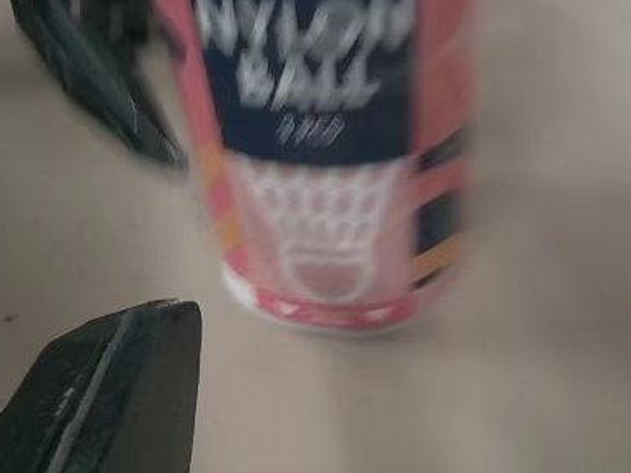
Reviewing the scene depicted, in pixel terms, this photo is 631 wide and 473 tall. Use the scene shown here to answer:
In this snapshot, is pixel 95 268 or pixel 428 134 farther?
pixel 95 268

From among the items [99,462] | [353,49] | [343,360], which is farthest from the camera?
[343,360]

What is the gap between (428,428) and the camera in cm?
14.9

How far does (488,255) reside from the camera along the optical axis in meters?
0.182

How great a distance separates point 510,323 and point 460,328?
1.3cm

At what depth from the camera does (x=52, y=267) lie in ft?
0.675

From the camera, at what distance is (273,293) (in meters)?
0.166

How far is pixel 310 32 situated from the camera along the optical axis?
11.6cm

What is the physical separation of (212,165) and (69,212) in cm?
9.6

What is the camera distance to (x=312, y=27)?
0.115m

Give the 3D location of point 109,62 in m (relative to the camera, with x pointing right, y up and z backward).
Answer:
(-0.061, 0.051, -0.200)

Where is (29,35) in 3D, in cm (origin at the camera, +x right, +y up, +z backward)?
(-8.8, 6.2, -20.9)

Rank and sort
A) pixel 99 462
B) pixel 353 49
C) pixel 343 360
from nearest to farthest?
1. pixel 99 462
2. pixel 353 49
3. pixel 343 360

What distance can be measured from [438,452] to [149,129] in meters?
0.120

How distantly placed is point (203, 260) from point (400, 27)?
10.5cm

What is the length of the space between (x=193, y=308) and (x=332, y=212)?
5.3 cm

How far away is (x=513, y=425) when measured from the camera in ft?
0.478

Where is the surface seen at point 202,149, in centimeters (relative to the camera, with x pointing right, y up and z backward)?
(-2.5, 1.9, -14.8)

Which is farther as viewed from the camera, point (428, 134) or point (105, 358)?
point (428, 134)

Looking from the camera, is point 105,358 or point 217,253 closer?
point 105,358

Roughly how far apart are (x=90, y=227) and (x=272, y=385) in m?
0.091

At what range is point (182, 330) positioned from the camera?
88 millimetres

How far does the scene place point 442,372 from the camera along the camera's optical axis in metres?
0.159
